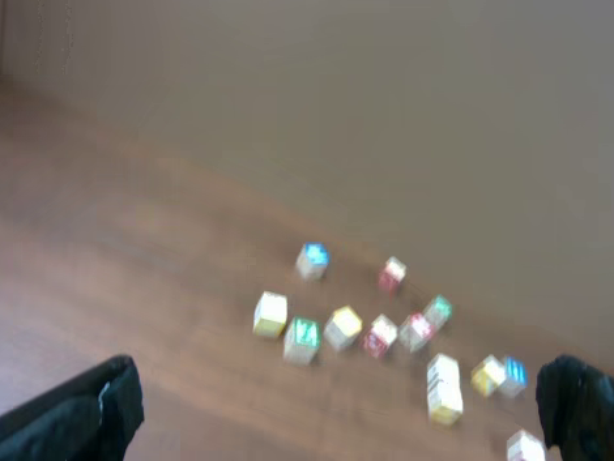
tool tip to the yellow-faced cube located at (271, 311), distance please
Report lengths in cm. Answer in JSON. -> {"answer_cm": 39.5}
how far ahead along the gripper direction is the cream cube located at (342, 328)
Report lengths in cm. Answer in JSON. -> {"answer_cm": 33.3}
